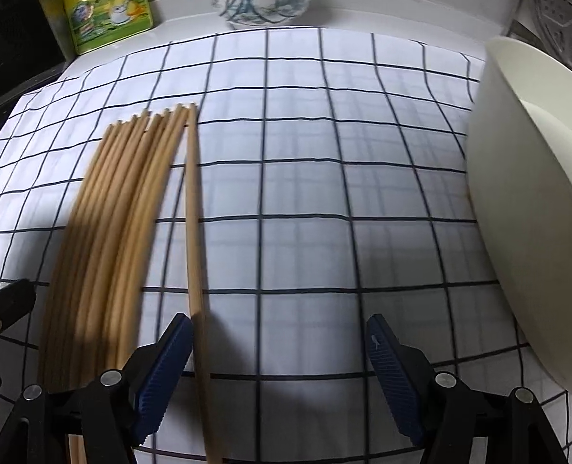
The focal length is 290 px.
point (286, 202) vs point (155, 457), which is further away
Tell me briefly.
Probably point (286, 202).
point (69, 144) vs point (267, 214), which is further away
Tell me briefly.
Probably point (69, 144).
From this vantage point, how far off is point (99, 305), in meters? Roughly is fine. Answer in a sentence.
It's roughly 0.12 m from the lens.
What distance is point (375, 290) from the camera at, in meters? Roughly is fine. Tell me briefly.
Depth: 0.13 m.
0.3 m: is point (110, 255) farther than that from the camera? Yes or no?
no
